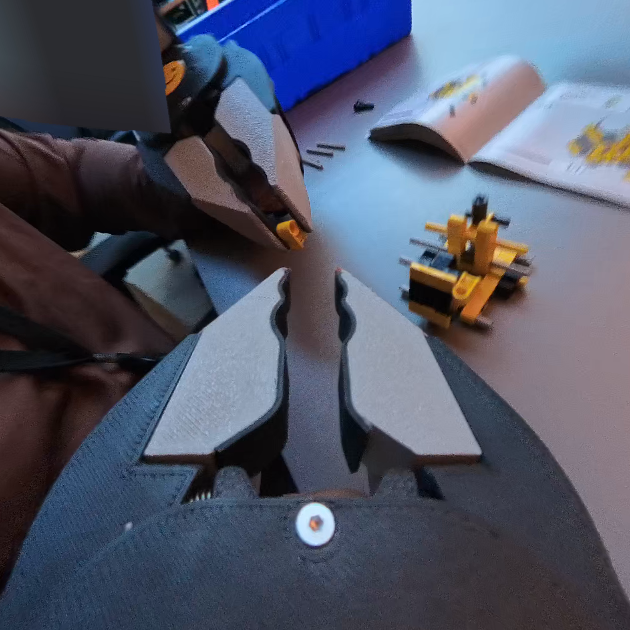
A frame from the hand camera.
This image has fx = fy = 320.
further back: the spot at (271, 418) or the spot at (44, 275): spot at (44, 275)
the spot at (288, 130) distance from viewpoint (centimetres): 17
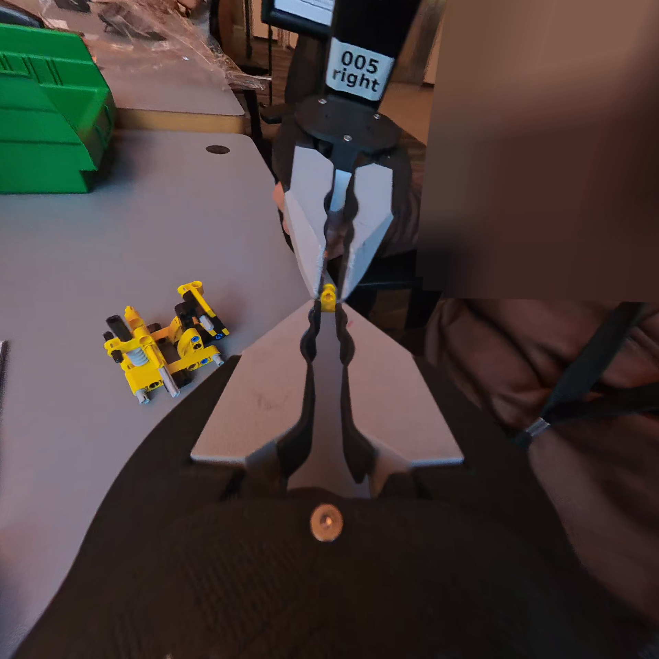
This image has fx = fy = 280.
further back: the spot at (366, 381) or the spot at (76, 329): spot at (76, 329)
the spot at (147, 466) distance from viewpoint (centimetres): 6
